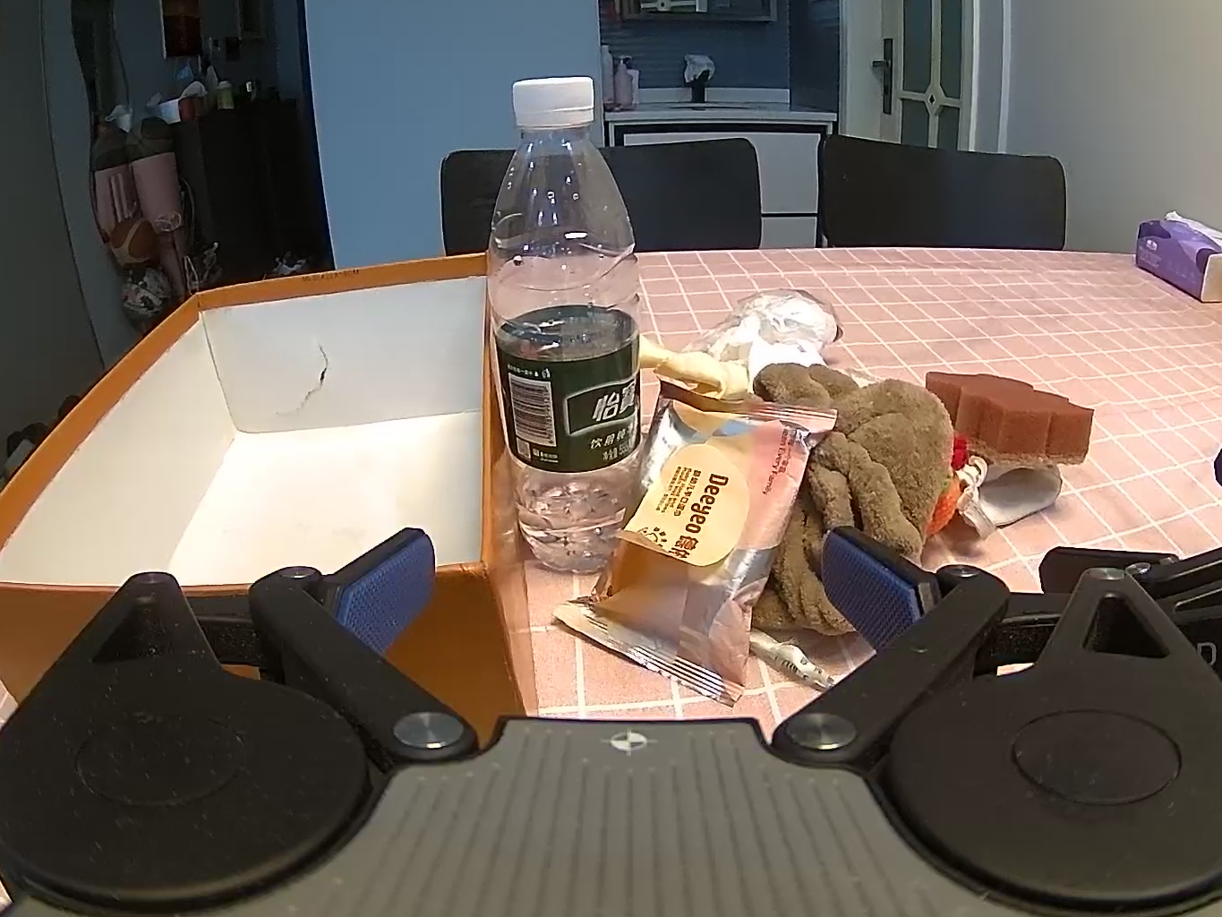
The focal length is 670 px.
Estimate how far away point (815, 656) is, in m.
0.27
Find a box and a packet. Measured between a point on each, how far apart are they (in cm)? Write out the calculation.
Box: pixel (298, 419), depth: about 43.1 cm
Packet: pixel (721, 467), depth: about 29.4 cm
Difference across the image: about 27.6 cm
Depth difference = 43.1 - 29.4 = 13.7 cm
Total distance = sqrt(difference across the image^2 + depth difference^2) = sqrt(27.6^2 + 13.7^2) = 30.8 cm
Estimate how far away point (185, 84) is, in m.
2.54
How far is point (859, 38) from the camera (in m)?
1.88
